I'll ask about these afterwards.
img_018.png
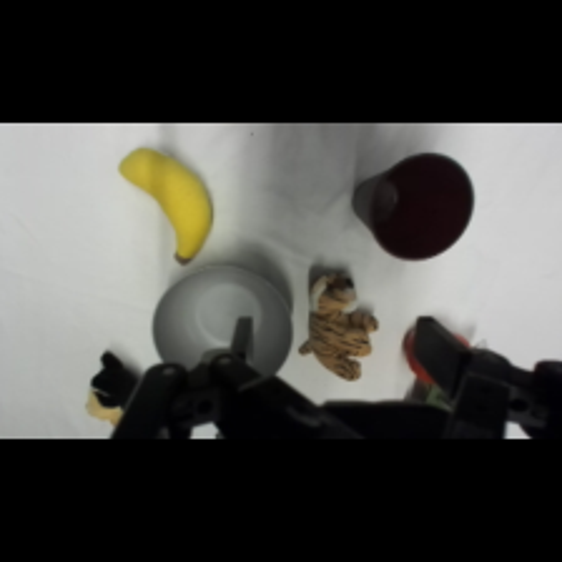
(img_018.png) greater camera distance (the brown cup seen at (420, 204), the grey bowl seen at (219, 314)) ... the grey bowl
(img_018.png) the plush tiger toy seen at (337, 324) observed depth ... 39 cm
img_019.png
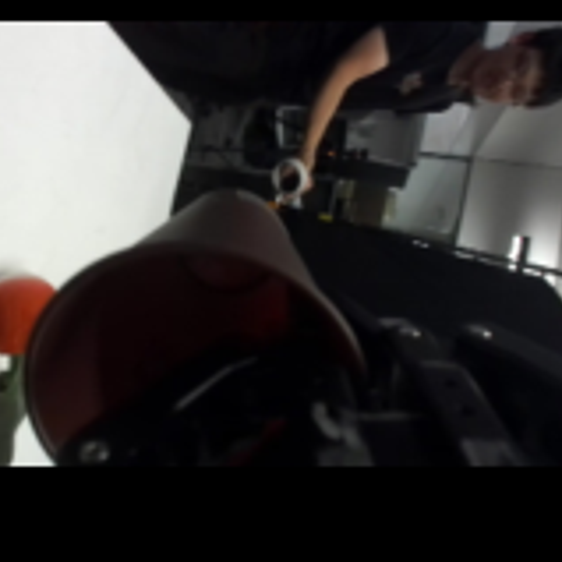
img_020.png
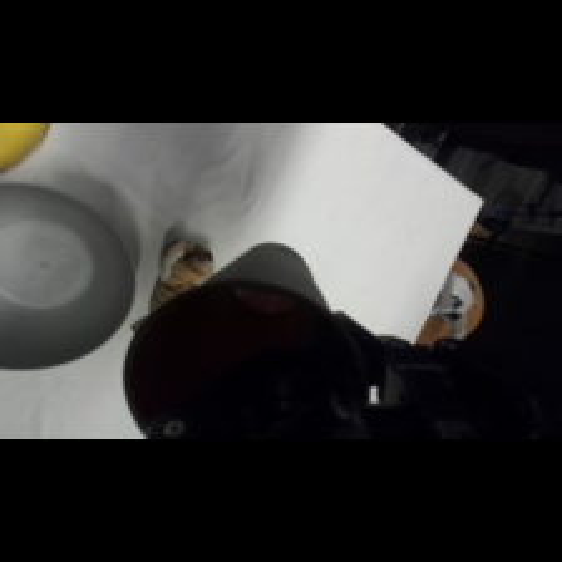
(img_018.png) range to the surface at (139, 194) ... 39 cm
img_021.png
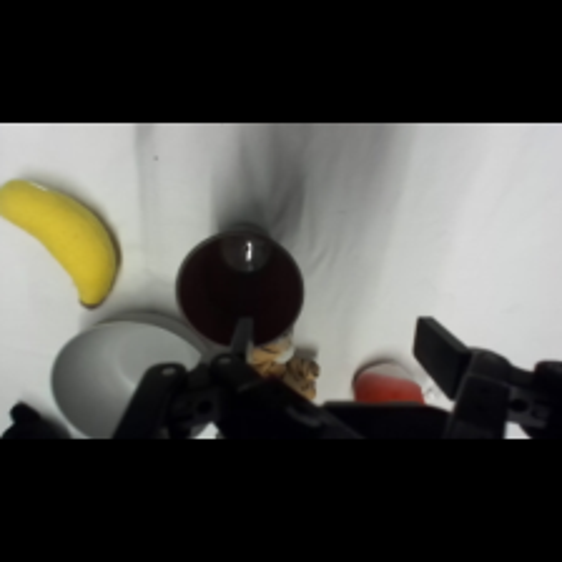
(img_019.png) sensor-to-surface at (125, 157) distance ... 58 cm
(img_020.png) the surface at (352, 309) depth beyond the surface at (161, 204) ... 19 cm
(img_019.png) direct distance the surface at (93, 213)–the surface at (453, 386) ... 53 cm
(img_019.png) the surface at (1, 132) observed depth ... 37 cm
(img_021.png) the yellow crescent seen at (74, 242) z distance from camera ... 29 cm
